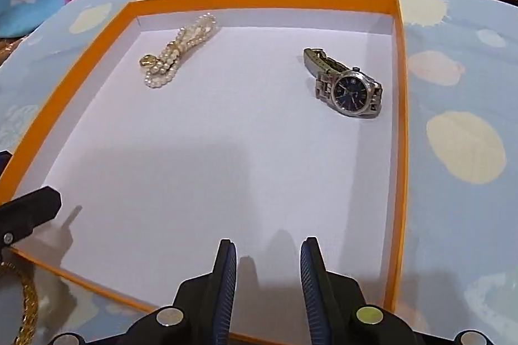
width across the dark dial @ x=347, y=85 = 2 centimeters.
the orange-rimmed tray @ x=402, y=149 vs the dark dial @ x=347, y=85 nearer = The orange-rimmed tray.
the dark dial @ x=347, y=85 to the orange-rimmed tray @ x=402, y=149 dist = 5 centimeters.
